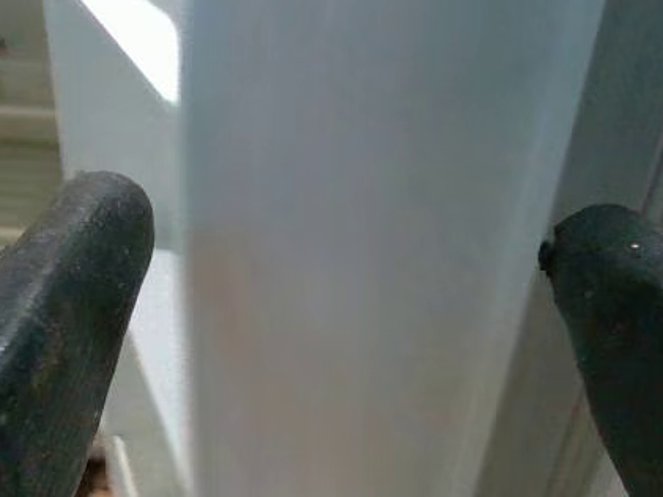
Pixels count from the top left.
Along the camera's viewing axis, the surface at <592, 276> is 0.097m out.
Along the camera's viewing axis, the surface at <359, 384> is 0.151m out.
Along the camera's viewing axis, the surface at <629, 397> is 0.081m out.
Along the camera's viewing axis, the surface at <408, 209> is 0.127m out.
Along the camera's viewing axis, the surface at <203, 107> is 0.115m out.
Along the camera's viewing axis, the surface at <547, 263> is 0.120m out.
